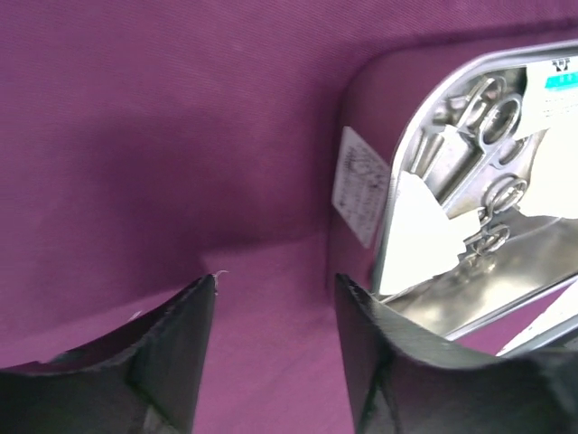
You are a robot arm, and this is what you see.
Query: Distance of the small white label at <362, 174> from the lens? A rough figure will do.
Result: 13 cm, roughly.
Query: is the gripper right of the white printed label at <551, 95>
Result: No
Query: Is my end effector aligned on the small white label at <362, 174> inside 3 cm?
Result: No
